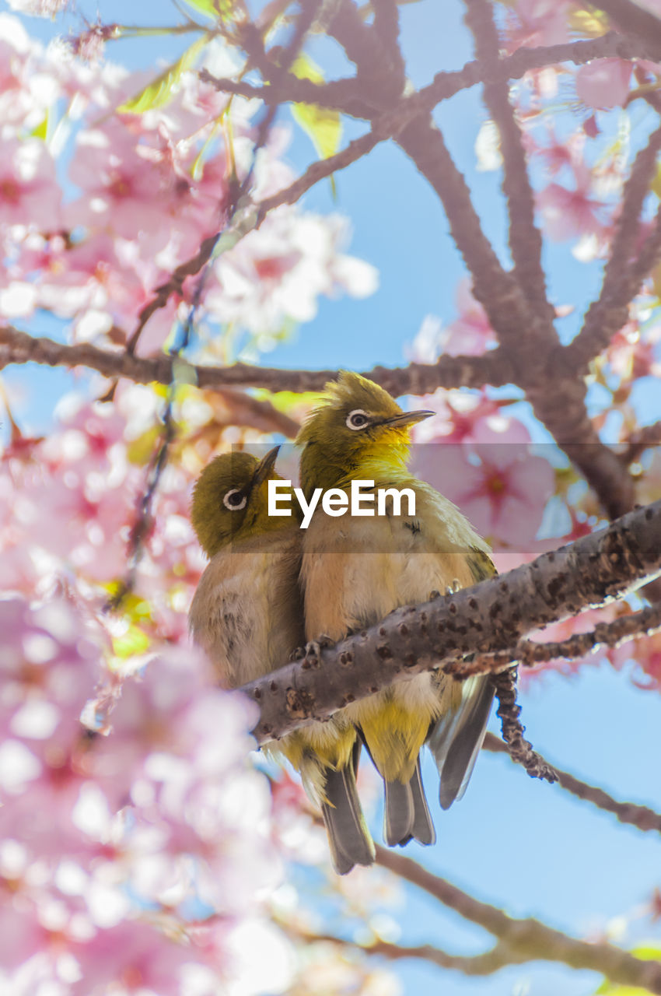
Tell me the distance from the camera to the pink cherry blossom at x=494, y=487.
11.6 inches.
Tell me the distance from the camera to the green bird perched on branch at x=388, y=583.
9.1 inches.
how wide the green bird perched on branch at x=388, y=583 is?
1.6 inches.
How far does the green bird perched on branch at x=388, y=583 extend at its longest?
3.9 inches.
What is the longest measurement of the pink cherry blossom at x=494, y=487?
1.3 inches.
